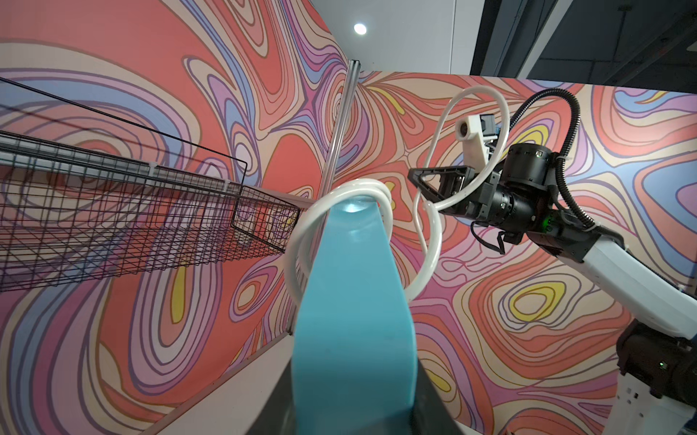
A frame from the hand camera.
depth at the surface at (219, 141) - 0.498 m.
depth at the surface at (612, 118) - 0.642 m.
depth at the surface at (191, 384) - 0.555 m.
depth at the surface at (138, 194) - 0.384 m.
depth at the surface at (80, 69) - 0.299 m.
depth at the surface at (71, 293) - 0.337 m.
